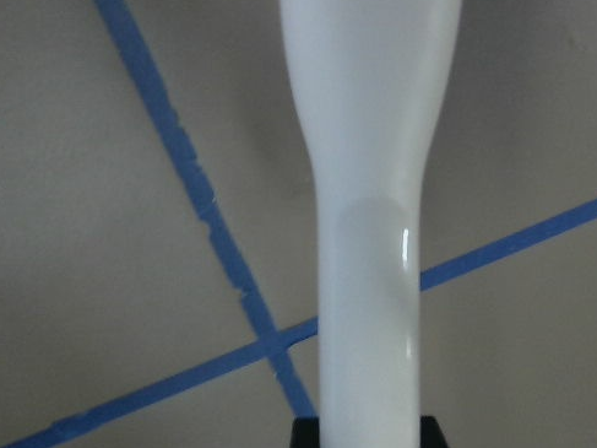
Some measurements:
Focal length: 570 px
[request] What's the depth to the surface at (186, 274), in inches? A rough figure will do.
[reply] 9 in
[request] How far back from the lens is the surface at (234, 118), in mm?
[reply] 220 mm
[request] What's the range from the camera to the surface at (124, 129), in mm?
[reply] 214 mm
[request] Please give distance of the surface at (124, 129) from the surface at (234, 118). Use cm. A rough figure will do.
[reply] 4 cm
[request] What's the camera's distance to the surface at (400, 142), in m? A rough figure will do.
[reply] 0.12 m
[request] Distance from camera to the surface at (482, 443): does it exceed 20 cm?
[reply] yes
